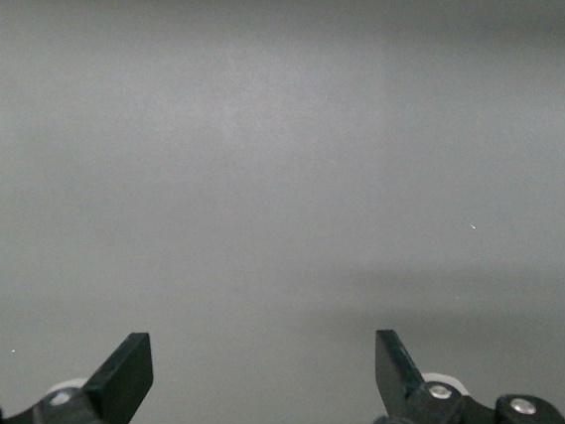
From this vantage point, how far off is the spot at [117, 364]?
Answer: Around 12.5 cm.
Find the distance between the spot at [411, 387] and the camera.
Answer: The spot at [411, 387] sits about 11.3 cm away.
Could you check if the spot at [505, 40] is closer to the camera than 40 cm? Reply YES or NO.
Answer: NO
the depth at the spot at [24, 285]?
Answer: 60.0 cm or so.
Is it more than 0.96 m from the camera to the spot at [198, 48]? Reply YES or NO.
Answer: NO
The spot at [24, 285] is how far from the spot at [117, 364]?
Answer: Somewhere around 59.3 cm.
